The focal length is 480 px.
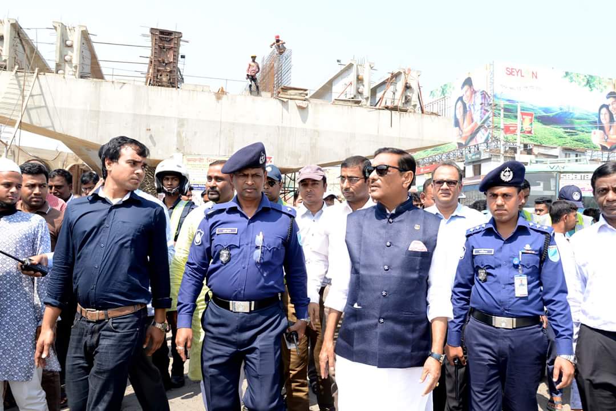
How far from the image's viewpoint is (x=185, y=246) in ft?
14.8

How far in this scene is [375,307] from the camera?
9.02 ft

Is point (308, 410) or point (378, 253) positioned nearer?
point (378, 253)

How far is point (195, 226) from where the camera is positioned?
4.40 meters

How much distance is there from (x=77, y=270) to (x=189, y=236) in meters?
1.42

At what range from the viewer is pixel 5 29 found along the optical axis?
49.3 ft

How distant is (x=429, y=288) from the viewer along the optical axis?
2789 mm

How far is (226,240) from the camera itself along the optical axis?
319cm

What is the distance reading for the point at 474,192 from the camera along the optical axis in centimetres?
1962

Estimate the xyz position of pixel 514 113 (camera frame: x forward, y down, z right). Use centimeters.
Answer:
(5659, -1079, 2414)

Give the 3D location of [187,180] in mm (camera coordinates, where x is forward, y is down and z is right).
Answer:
(5242, -269, -1302)

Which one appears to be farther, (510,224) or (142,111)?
(142,111)

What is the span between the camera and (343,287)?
2.94 m

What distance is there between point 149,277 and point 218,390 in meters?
0.87

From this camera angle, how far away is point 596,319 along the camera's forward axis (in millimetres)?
3139

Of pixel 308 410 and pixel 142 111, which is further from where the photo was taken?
pixel 142 111

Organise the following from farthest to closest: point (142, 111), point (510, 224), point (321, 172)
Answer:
point (142, 111) → point (321, 172) → point (510, 224)

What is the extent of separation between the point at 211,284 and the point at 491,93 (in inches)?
2316

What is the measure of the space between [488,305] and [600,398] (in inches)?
34.0

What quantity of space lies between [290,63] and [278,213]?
16941 millimetres

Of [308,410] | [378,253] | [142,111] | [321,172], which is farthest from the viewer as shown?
[142,111]

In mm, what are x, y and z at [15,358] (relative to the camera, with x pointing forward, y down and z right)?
(3490, 1102, -2115)

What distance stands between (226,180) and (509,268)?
2.61 metres
